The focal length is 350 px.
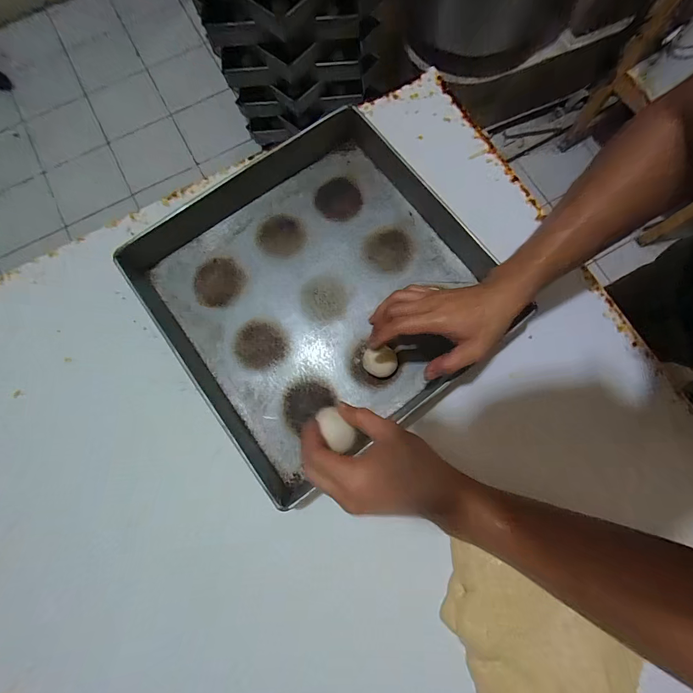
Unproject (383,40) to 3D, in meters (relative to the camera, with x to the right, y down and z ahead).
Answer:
(0.114, -0.941, 1.023)

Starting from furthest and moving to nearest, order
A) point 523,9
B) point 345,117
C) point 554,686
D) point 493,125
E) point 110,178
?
point 110,178, point 493,125, point 523,9, point 345,117, point 554,686

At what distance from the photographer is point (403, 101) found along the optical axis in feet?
1.864

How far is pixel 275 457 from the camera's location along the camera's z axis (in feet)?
1.582

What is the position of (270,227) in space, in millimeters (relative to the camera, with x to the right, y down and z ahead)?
(-118, -188, 540)

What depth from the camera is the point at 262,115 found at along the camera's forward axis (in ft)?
3.827

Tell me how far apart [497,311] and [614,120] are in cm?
153.5

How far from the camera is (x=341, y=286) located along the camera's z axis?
1.714ft

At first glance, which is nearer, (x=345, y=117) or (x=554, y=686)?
(x=554, y=686)

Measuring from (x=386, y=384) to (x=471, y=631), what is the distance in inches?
11.88

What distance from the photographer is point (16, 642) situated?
464 millimetres

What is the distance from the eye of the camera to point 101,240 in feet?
1.802

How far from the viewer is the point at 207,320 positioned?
51.7cm

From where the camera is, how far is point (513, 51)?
104.3 centimetres

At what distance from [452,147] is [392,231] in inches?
7.11

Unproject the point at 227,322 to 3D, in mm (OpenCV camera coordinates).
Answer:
(-176, -36, 517)

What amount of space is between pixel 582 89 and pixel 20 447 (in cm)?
195.3

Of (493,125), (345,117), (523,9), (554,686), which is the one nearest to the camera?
(554,686)

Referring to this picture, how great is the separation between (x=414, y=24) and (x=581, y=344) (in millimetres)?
1099

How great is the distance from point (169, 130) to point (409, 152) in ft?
4.805

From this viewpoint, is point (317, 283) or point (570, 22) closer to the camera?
point (317, 283)

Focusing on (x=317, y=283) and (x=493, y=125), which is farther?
(x=493, y=125)

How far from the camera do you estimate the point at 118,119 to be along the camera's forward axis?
69.77 inches
